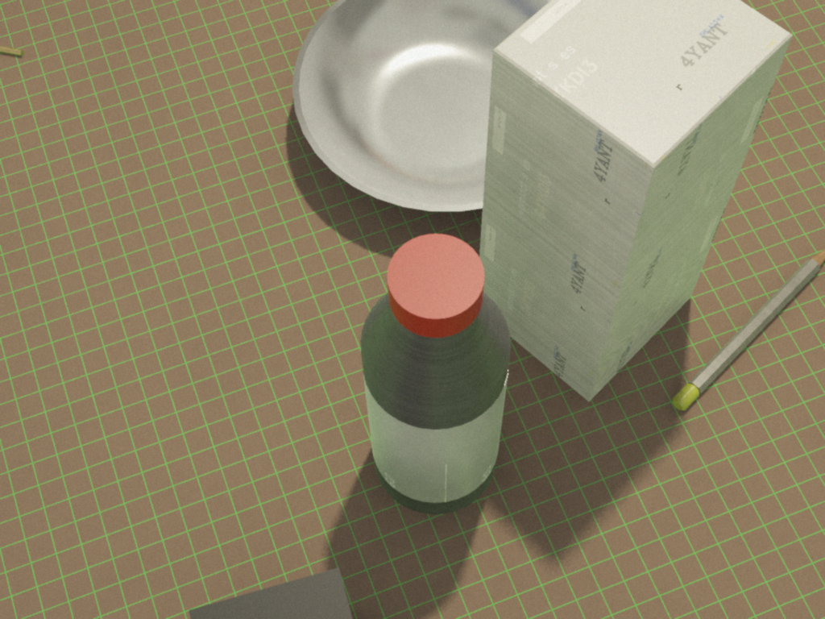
Depth-wise, the bottle at [435, 376] or point [386, 163]: which comes first?
A. point [386, 163] B. the bottle at [435, 376]
B.
distance from camera to the box at [615, 168]?
A. 0.208 m B. 0.392 m
B.
Camera-to-point [470, 353] range?
A. 0.142 m B. 0.405 m C. 0.201 m D. 0.286 m
B.
